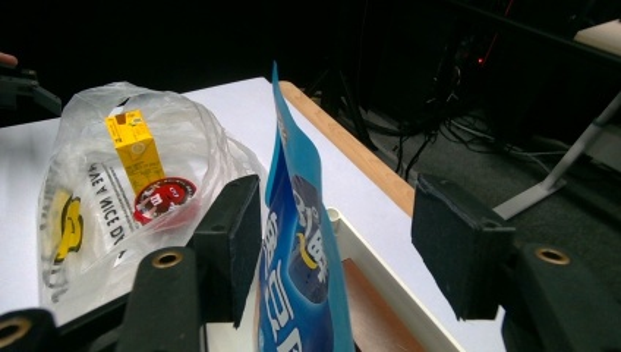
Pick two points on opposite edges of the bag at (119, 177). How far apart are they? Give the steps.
Actual span ≈ 22.3 cm
Opposite edges: (40, 246), (203, 107)
Span in pixels = √((203 - 40)² + (246 - 107)²) = 214 px
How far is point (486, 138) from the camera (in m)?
1.766
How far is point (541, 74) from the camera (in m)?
1.329
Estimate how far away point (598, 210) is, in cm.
145.2
